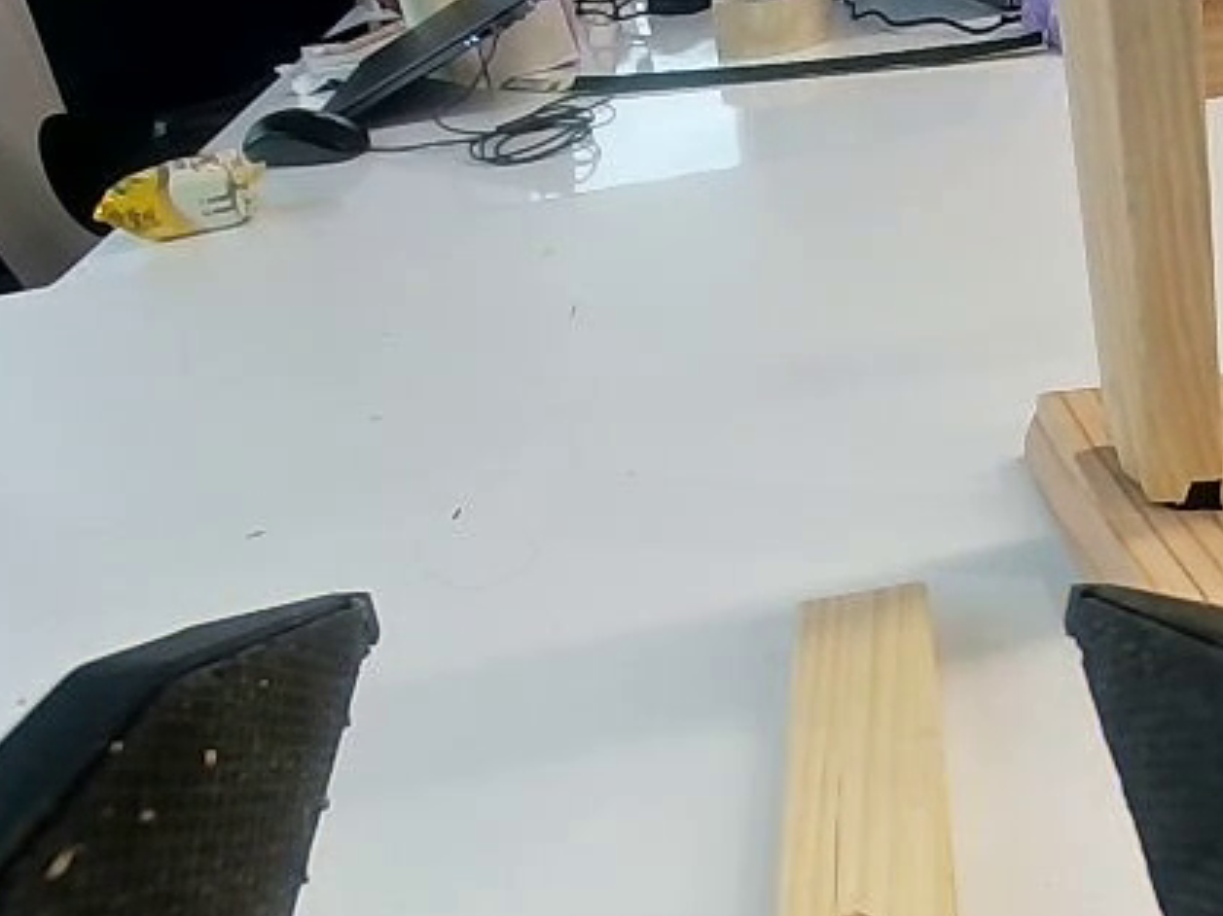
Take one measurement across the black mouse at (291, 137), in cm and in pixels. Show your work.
Real size ≈ 9.9 cm
Opposite edges: (245, 141), (365, 132)
Size in pixels = √((365 - 245)² + (141 - 132)²) = 120 px
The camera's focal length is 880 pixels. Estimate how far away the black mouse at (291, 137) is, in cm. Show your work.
Distance from the camera = focal length × real size / size in pixels = 880 × 9.9 / 120 = 72.6 cm
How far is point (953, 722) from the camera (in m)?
0.218
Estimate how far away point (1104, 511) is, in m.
0.240
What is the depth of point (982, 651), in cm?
23.5
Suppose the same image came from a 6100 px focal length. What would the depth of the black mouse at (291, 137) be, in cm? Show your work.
Distance from the camera = focal length × real size / size in pixels = 6100 × 9.9 / 120 = 503.2 cm
